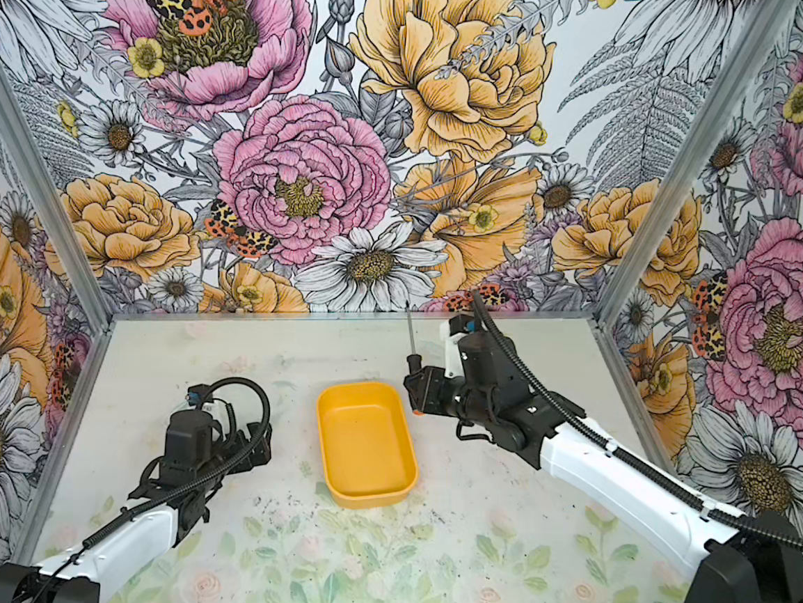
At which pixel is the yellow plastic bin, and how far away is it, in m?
(367, 448), 0.997 m
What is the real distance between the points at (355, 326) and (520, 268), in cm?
39.3
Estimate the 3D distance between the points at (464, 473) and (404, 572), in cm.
22.1
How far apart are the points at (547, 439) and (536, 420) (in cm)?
2.7
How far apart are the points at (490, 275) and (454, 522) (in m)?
0.569
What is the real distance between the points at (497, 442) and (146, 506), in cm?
41.1
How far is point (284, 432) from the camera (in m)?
1.041
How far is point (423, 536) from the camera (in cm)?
90.5
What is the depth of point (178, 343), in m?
1.199
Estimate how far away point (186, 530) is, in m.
0.671
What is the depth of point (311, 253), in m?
1.145
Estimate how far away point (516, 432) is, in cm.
59.6
